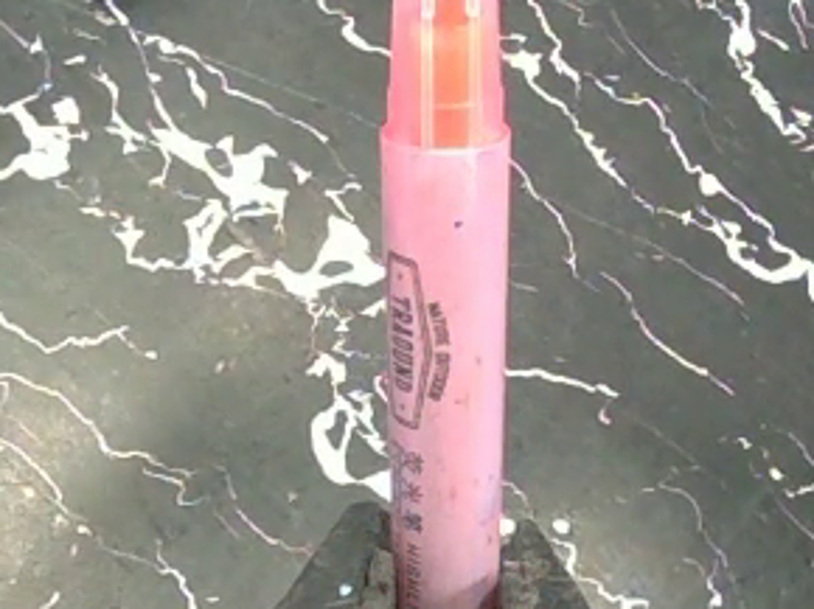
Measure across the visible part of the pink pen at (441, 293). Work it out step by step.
Physical span ≈ 1.0 cm
Edge pixels: (388, 293), (503, 293)
Apparent span = 503 − 388 = 115 px
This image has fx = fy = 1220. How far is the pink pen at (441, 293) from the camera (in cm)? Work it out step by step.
Distance from the camera = focal length × physical span ÷ apparent span = 1220 × 1.0 ÷ 115 = 10.6 cm
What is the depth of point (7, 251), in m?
0.31
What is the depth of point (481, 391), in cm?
11.0
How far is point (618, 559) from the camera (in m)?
0.34
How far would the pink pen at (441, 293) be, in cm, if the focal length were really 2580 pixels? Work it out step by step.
Distance from the camera = focal length × physical span ÷ apparent span = 2580 × 1.0 ÷ 115 = 22.4 cm
